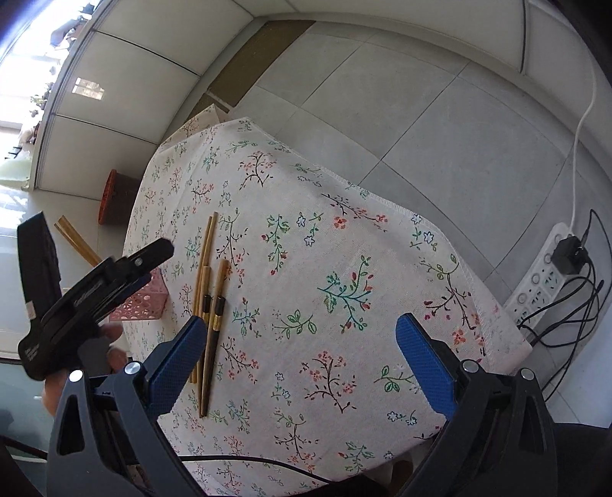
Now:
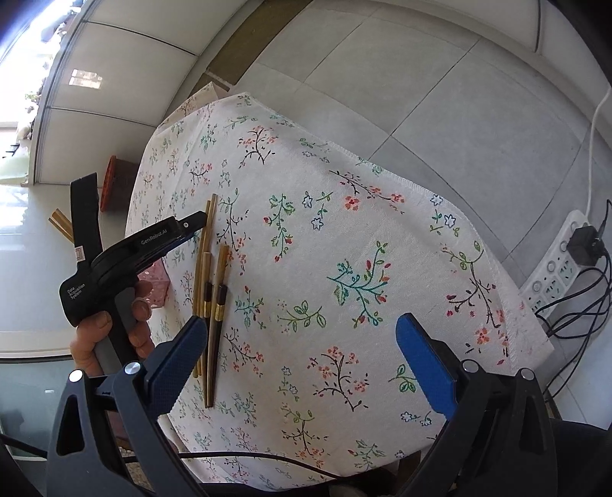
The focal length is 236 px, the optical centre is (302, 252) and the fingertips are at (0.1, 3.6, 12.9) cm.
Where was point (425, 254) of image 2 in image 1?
[404, 266]
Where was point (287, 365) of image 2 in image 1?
[280, 370]
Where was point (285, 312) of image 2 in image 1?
[279, 321]
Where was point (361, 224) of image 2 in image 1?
[348, 241]
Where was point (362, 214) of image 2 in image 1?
[349, 232]
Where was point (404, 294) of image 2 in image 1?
[386, 301]
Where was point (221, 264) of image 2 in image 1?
[220, 278]
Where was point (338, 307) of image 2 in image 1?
[327, 315]
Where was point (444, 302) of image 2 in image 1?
[421, 307]
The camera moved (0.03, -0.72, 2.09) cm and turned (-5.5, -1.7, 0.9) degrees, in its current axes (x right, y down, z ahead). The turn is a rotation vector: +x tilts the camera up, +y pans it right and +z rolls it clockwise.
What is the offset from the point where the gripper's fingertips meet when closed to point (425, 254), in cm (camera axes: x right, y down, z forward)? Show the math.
Match in image 1: (404, 266)
Lens distortion: too large to triangulate
Depth by eye ≈ 12.6 cm
Right of the camera ≈ 7.3 cm
Down from the camera ≈ 0.1 cm
Offset = (right, down, depth) − fingertips = (7.3, 0.1, 12.6) − (0.1, 3.6, 12.9) = (7.2, -3.5, -0.3) cm
If I closed now, would that point be between the fingertips? no
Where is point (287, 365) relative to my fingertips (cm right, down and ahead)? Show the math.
Match in image 1: (280, 370)
Lens distortion: too large to triangulate
Depth by eye ≈ 18.6 cm
Right of the camera ≈ -1.3 cm
Down from the camera ≈ 9.7 cm
Offset = (right, down, depth) − fingertips = (-1.3, 9.7, 18.6) − (0.1, 3.6, 12.9) = (-1.4, 6.1, 5.7) cm
If I closed now, would that point be between the fingertips? no
